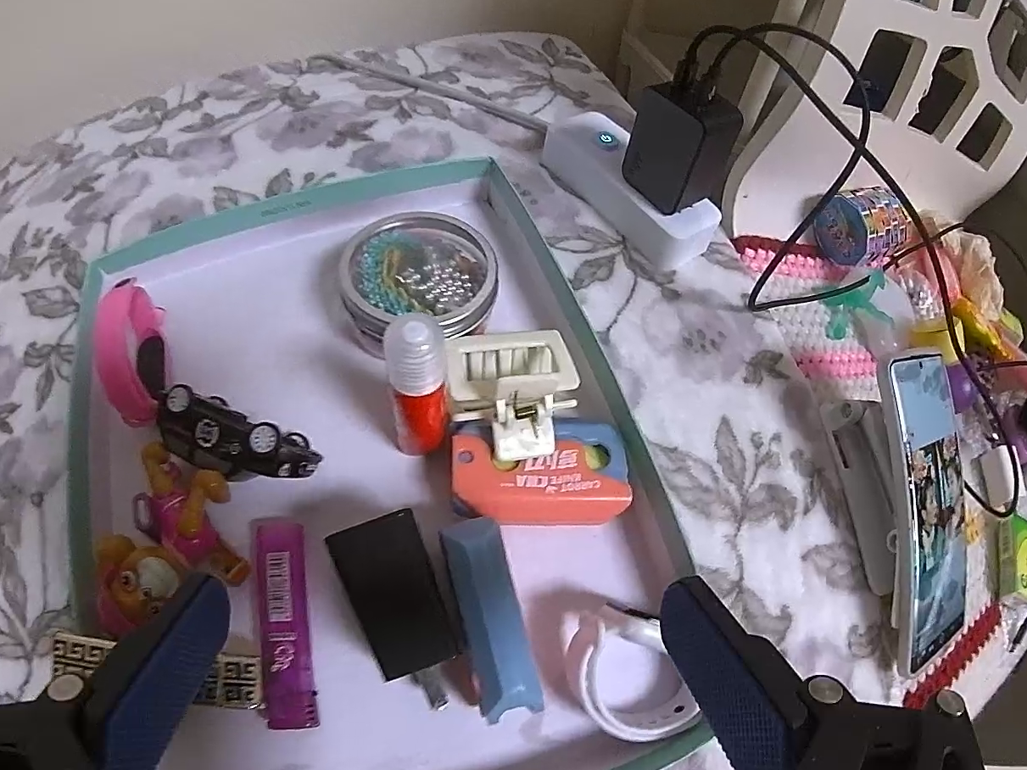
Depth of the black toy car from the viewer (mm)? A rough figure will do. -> Around 187 mm
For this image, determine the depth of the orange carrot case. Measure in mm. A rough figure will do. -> Around 191 mm
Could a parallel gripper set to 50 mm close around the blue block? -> Yes
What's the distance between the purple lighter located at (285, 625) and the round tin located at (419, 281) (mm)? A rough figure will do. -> Around 152 mm
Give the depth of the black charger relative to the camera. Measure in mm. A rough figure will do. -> Around 219 mm
